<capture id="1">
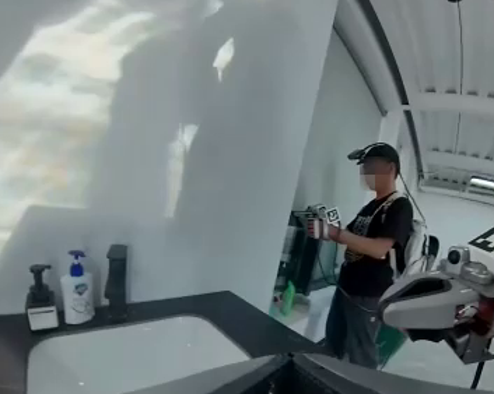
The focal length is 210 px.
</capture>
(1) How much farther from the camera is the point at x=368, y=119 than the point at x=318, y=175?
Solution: 0.46 m
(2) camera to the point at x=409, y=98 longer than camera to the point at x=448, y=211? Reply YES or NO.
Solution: NO
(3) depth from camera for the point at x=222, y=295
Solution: 0.71 m
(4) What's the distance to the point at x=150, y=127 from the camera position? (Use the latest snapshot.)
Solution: 0.58 m
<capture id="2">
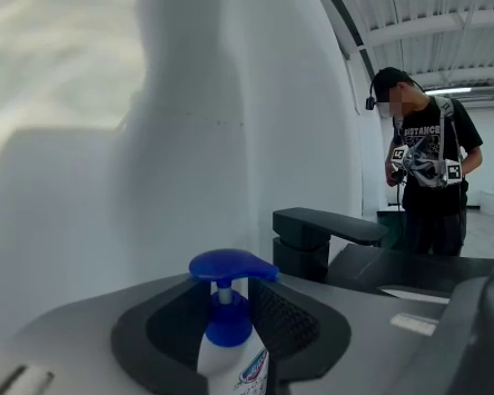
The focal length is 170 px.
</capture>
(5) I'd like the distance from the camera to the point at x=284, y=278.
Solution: 0.09 m
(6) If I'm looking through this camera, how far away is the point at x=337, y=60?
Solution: 0.53 m
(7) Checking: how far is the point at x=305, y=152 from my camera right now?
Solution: 0.27 m
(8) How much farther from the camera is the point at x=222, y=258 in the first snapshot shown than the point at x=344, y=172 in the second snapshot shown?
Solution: 0.31 m
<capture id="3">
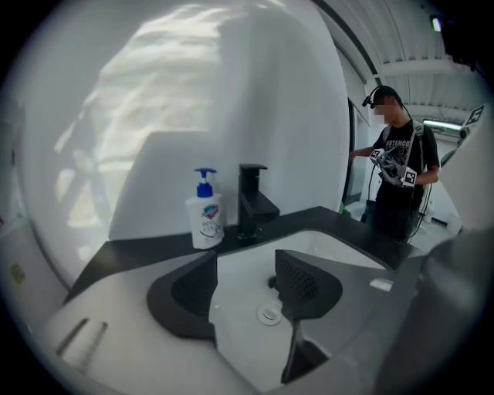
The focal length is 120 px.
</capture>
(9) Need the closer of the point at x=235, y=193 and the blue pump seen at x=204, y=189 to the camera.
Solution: The blue pump seen at x=204, y=189
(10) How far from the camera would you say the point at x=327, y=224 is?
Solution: 0.35 m
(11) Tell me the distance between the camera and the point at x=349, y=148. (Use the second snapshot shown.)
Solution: 0.51 m
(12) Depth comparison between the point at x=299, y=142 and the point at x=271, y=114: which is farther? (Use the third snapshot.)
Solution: The point at x=299, y=142
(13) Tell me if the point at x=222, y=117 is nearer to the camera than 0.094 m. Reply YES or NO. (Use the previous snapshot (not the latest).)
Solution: NO
